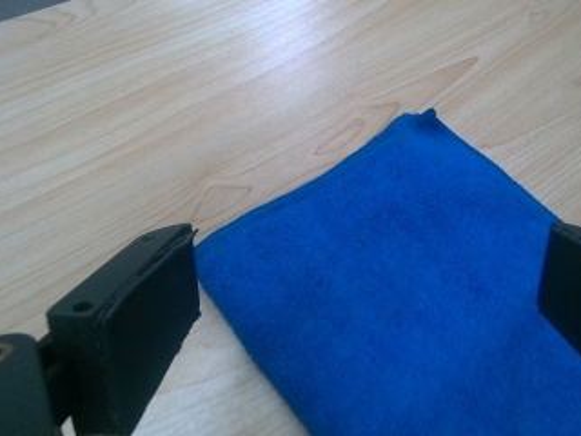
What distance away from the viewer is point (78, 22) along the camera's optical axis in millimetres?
253

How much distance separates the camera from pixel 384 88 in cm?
22.8

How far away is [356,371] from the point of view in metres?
0.149

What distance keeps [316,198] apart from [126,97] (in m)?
0.123

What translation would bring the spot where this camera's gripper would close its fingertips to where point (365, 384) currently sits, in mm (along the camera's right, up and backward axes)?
(9, -55, -34)

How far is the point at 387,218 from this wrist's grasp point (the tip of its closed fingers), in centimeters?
7.3

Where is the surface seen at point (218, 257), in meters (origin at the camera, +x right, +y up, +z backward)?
(-0.030, -0.017, -0.171)

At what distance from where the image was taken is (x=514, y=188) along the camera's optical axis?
0.620 feet

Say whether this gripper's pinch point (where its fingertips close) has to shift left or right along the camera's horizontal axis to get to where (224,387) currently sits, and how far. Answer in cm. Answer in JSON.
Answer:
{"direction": "left", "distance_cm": 4.4}

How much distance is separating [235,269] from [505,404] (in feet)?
0.387

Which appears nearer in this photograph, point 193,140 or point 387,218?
point 387,218

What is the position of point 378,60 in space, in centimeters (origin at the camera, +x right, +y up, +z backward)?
(5.5, 9.7, -23.9)

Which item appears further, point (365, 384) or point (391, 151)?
point (391, 151)

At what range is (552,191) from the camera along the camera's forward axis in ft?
0.629

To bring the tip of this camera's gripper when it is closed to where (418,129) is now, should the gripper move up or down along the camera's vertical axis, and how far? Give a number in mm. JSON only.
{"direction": "up", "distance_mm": 54}

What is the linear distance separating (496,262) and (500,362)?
0.044 meters

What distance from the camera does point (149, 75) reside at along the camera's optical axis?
23.1 cm

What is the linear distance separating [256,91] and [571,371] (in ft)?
0.661

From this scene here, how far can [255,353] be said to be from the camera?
0.501ft

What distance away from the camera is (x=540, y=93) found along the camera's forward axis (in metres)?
0.227

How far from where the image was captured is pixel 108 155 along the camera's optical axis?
20.3 cm

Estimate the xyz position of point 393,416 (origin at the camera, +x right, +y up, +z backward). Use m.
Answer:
(0.038, -0.073, -0.141)

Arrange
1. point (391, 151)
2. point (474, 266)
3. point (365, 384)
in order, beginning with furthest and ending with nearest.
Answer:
point (391, 151)
point (474, 266)
point (365, 384)

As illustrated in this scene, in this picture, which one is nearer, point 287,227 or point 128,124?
point 287,227

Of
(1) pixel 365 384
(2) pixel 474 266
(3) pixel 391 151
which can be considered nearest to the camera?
(1) pixel 365 384

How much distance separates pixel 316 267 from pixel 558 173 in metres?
0.142

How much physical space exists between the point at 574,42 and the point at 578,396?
0.235m
